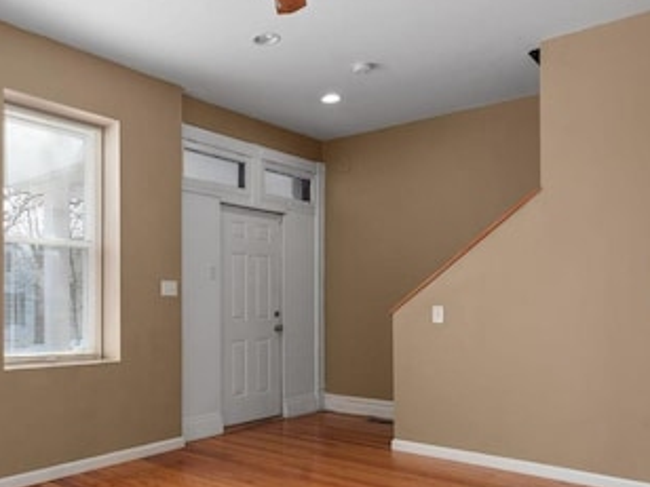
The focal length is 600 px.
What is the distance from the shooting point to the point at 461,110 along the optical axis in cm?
590

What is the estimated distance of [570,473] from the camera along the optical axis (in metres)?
4.15

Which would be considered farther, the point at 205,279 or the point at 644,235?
the point at 205,279

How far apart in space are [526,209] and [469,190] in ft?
4.51

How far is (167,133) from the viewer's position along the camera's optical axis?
4654 millimetres

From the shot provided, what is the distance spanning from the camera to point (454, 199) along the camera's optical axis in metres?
5.86

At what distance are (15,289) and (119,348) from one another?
2.81ft

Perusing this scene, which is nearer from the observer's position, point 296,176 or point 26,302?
point 26,302

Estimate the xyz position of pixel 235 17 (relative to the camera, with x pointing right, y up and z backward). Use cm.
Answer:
(-57, 134, -372)

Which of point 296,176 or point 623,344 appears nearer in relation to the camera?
point 623,344

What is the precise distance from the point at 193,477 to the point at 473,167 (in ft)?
12.0

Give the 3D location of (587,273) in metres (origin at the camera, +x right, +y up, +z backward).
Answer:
(1.59, -0.22, -4.25)

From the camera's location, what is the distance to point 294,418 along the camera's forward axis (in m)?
5.88

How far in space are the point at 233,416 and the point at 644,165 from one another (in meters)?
3.58

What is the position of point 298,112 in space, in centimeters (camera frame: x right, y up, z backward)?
(-29, 117, -569)

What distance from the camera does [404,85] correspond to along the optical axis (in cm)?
511

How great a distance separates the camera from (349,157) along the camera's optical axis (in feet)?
21.4

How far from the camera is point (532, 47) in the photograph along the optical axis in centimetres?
457

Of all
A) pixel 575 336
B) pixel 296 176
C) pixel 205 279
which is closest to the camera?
pixel 575 336

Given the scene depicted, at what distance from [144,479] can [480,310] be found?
8.58 ft

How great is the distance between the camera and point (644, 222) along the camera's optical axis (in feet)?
13.6

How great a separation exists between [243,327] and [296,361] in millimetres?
873

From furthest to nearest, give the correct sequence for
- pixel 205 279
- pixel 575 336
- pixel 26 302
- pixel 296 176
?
pixel 296 176
pixel 205 279
pixel 575 336
pixel 26 302
